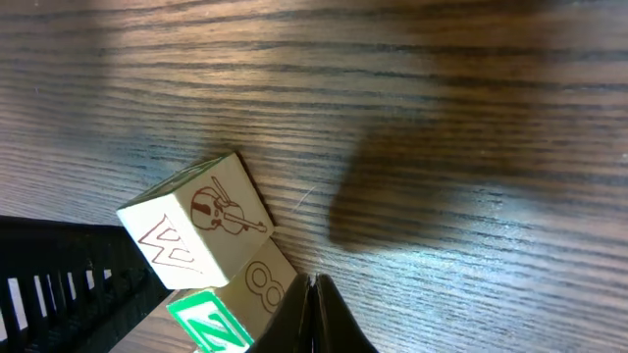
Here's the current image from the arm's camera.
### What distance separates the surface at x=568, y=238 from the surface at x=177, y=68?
Straight line: 116 millimetres.

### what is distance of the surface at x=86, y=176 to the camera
The camera is 147 millimetres from the surface at x=86, y=176.

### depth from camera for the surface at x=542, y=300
It's 84 millimetres away.

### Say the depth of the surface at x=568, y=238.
Estimated at 74 millimetres.

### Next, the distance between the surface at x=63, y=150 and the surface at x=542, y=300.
Best guess: 192 millimetres.

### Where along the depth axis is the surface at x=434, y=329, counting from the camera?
104 millimetres or so.

